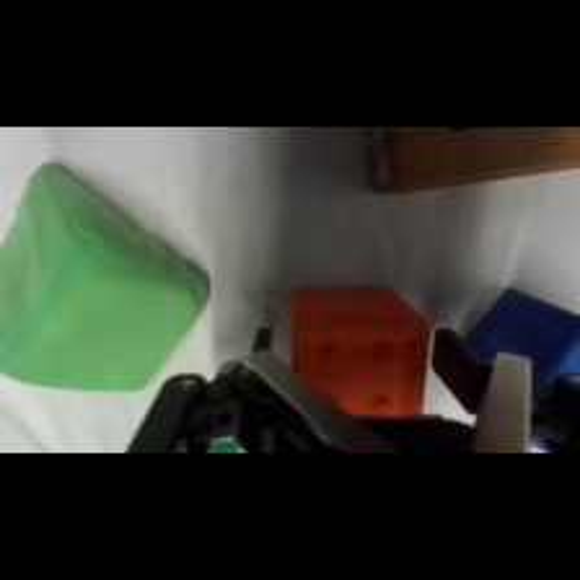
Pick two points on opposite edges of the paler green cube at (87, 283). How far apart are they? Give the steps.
True size ≈ 8.3 cm
Edges: (17, 380), (131, 225)
Size in the image = √((131 - 17)² + (380 - 225)²) = 192 px
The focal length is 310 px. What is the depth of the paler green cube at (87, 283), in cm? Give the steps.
Depth = focal length × true size / size in the image = 310 × 8.3 / 192 = 13.4 cm
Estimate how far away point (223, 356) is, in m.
0.182
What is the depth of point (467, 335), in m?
0.180
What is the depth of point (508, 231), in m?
0.165
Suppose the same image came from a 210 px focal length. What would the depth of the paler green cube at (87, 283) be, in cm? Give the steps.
Depth = focal length × true size / size in the image = 210 × 8.3 / 192 = 9.1 cm
